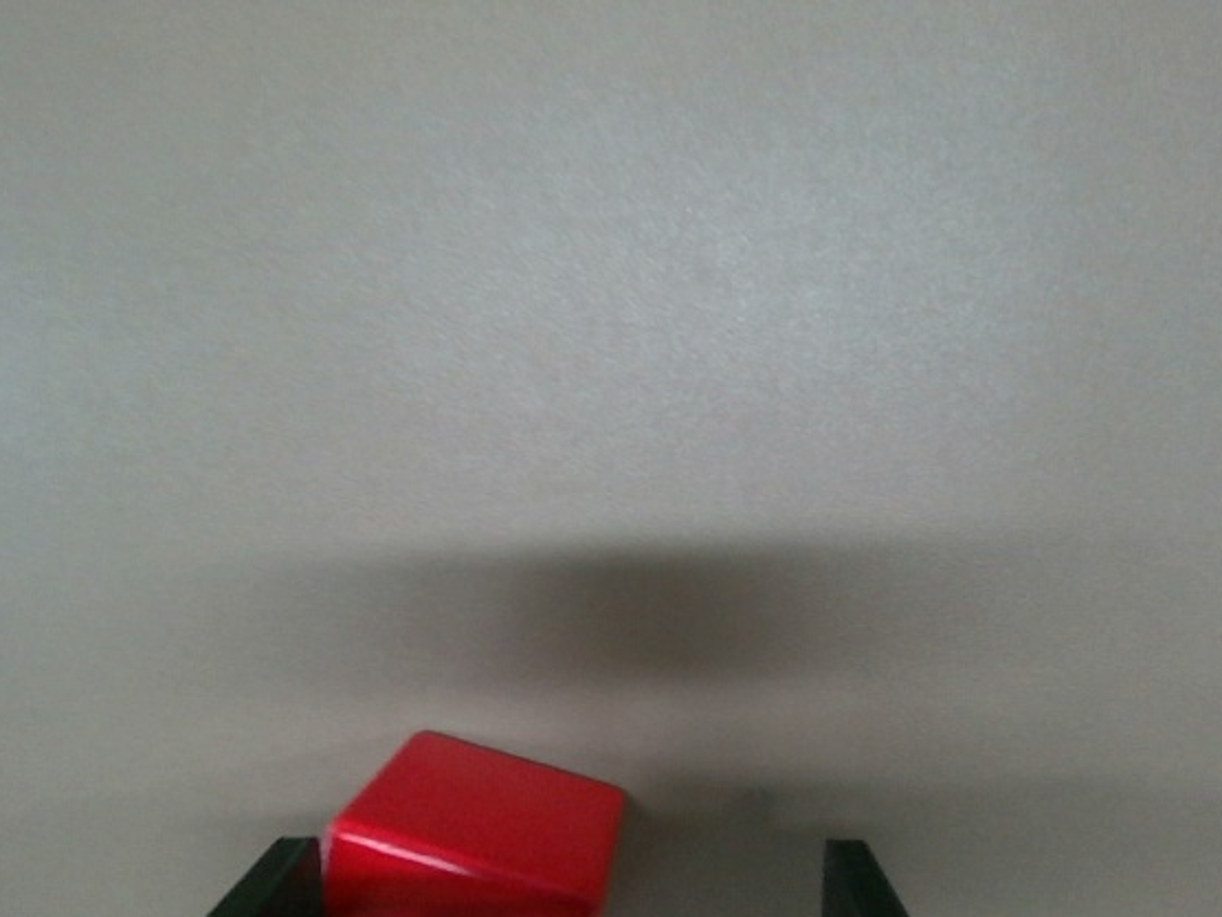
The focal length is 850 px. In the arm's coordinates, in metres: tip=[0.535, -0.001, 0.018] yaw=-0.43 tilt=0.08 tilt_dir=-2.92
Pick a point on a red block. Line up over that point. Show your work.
Red block: at (469, 863)
Spot straight below the gripper: (575, 859)
Gap right in the image ≈ -0.015 m
Gap up in the image ≈ 0.009 m
Image right, in the arm's axes = (cos(yaw), sin(yaw)) = (cos(-0.43), sin(-0.43)) = (0.909, -0.417)
Image up, in the arm's axes = (-sin(yaw), cos(yaw)) = (0.417, 0.909)
Move = gap right × image right + gap up × image up = -0.015 × (0.909, -0.417) + 0.009 × (0.417, 0.909) = (-0.010, 0.014) m
Goal = tip + move = (0.535, -0.001) + (-0.010, 0.014) = (0.525, 0.013) m
Distance to move = √((-0.010)² + 0.014²) = 0.017 m
Lined up before moving (within 0.02 m)? 0.017 < 0.02, so yes
